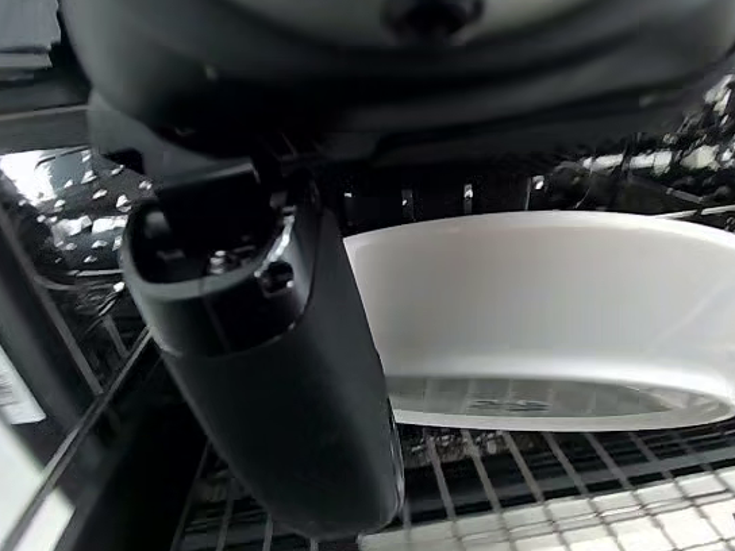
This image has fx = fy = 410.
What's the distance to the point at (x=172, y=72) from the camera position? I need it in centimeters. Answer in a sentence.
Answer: The point at (x=172, y=72) sits about 5.3 cm away.
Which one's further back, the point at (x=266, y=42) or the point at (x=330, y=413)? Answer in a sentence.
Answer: That would be the point at (x=330, y=413).
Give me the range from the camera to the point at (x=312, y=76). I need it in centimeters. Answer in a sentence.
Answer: The depth is 5.1 cm.
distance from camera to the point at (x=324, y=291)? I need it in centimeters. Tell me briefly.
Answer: Roughly 6.7 cm.
